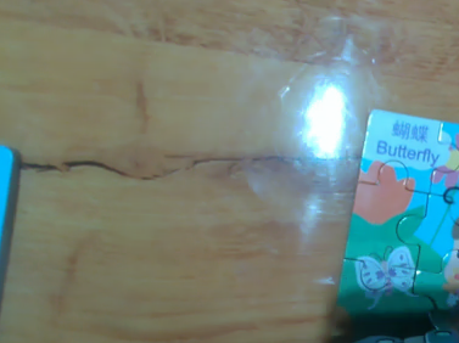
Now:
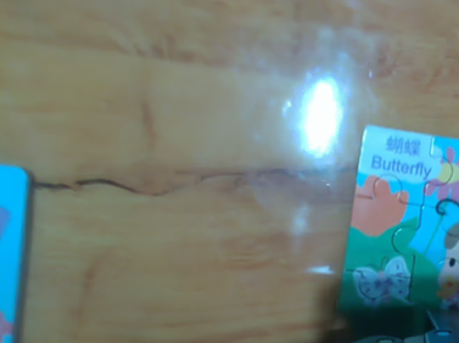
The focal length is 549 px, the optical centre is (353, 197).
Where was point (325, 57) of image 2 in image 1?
[327, 43]
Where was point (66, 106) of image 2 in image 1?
[59, 85]
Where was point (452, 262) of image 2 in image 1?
out of view
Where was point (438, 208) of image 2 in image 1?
[446, 196]
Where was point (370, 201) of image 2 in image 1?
[374, 187]
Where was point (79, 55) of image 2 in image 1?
[75, 34]
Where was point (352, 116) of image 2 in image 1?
[354, 102]
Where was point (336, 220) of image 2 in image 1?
[334, 210]
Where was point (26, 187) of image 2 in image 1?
[11, 168]
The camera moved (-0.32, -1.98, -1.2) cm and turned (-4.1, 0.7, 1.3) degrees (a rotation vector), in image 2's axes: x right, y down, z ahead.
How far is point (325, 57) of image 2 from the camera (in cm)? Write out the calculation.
Same point in image 1: (327, 43)
Lens distortion: small
Without the rotation = (327, 43) rotated by (4.1, -0.7, -1.3) degrees = (316, 0)
Parallax in y = 0 - 57 = -57 px
Pixels from centre = 0 - 197 = -197 px
Depth = (focal length * move down - pixels from centre * move ahead) / parallax = (549 * (-1.98) - (-197) * (-1.2)) / (-57) = (-1087.02 - 236.4) / (-57) = -1323.42 / (-57) = 23.2 cm
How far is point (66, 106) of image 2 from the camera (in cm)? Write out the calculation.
Same point in image 1: (59, 85)
Lens distortion: small
Without the rotation = (59, 85) rotated by (4.1, -0.7, -1.3) degrees = (42, 49)
Parallax in y = 49 - 106 = -57 px
Pixels from centre = 49 - 197 = -148 px
Depth = (focal length * move down - pixels from centre * move ahead) / parallax = (549 * (-1.98) - (-148) * (-1.2)) / (-57) = (-1087.02 - 177.6) / (-57) = -1264.62 / (-57) = 22.2 cm
